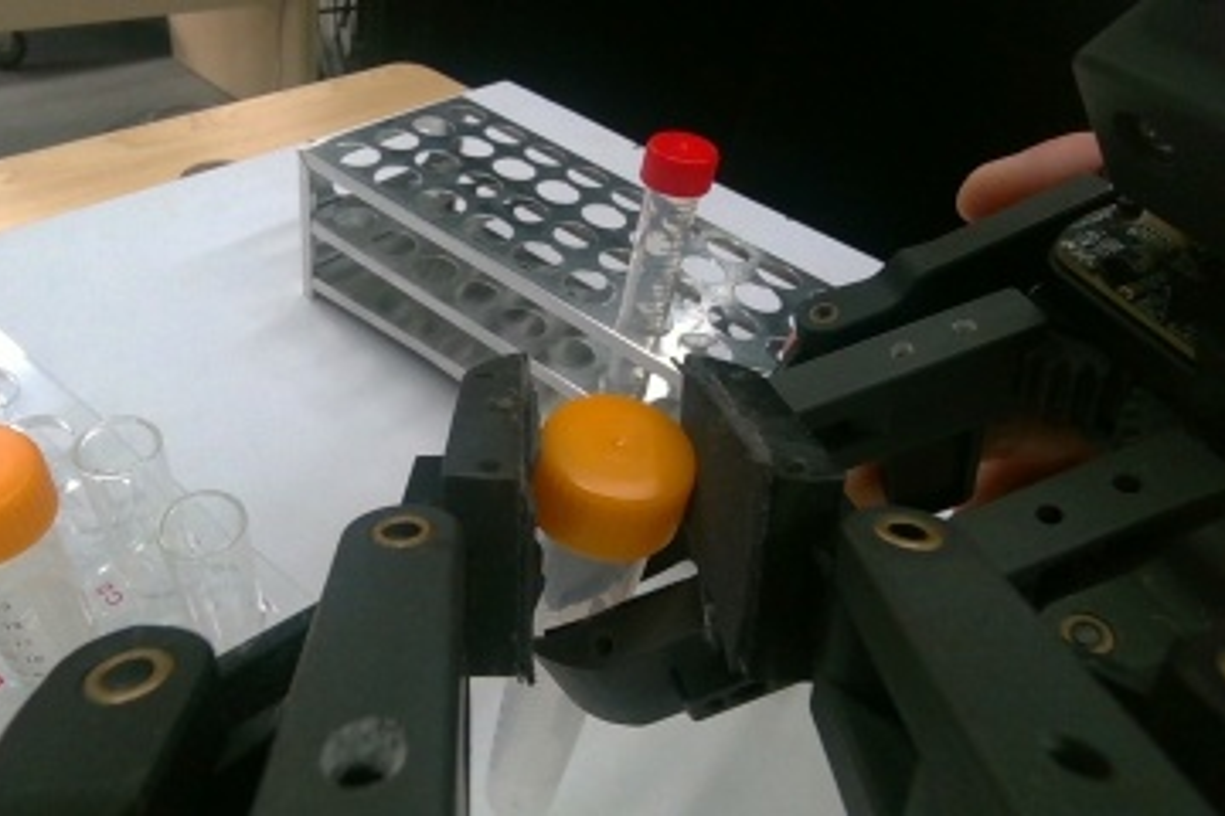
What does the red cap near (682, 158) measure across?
Approximately 0.8in.

